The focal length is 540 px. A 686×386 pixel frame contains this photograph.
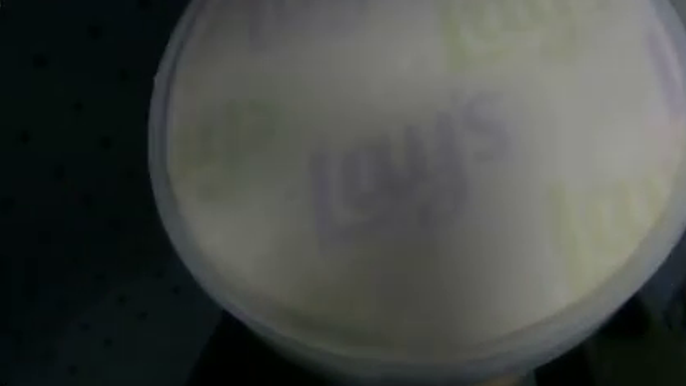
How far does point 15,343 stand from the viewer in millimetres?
319

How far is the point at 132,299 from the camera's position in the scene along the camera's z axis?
351mm

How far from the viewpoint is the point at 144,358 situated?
0.351 meters

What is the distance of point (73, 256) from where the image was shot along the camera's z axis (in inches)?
12.39

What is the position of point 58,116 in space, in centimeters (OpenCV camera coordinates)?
(-13.9, -3.8, 27.3)

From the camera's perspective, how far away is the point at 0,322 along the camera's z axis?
0.308m

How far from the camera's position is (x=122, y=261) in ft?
1.099

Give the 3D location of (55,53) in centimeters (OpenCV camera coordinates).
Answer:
(-13.3, -6.5, 25.8)

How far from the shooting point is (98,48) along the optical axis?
0.877 ft

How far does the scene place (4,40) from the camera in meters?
0.243

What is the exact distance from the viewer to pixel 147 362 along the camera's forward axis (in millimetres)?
350

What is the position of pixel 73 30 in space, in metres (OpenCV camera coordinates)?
(-0.124, -0.075, 0.257)
